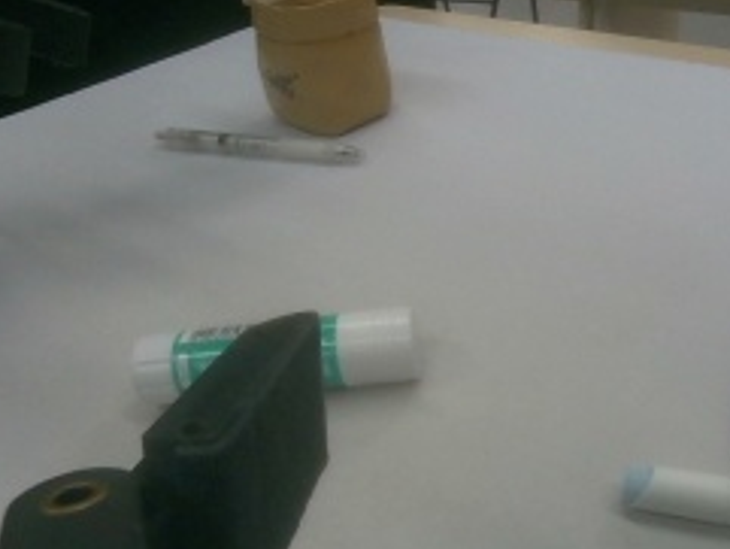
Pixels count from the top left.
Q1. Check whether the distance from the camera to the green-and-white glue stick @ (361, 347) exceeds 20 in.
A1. no

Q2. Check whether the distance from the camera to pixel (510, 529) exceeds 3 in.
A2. yes

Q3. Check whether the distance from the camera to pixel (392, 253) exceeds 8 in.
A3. yes

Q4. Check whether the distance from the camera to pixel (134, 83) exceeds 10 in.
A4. yes

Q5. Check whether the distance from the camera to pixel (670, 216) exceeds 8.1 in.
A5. yes

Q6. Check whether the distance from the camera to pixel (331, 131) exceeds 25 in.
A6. no

